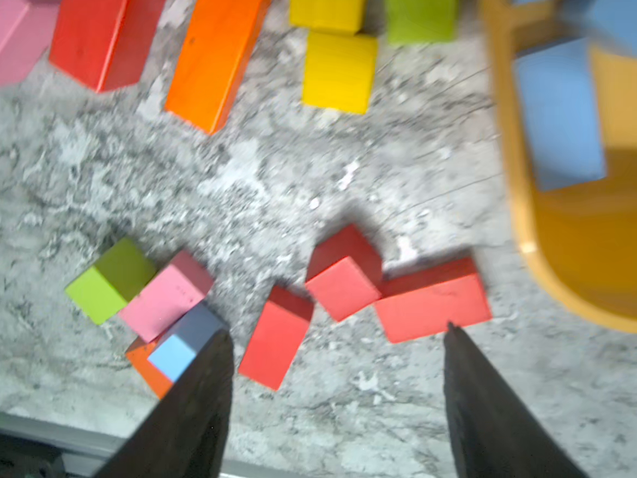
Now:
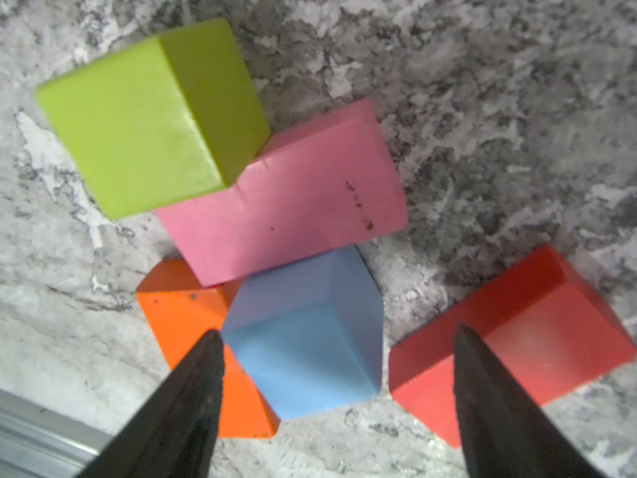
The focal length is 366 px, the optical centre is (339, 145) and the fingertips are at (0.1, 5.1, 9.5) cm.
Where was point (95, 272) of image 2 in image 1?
[113, 350]
